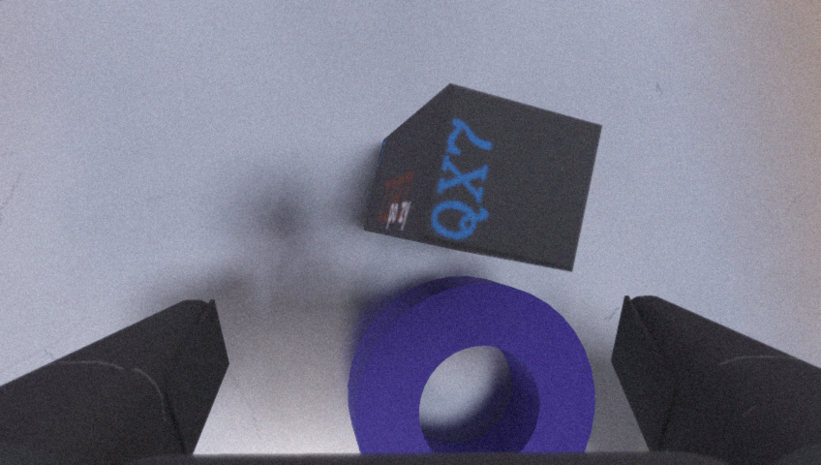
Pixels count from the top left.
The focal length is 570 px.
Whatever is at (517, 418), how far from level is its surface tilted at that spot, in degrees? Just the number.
90
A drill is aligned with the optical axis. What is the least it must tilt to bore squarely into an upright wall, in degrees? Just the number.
78
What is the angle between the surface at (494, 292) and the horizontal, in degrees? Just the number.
0
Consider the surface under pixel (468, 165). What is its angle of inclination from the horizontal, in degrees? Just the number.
0
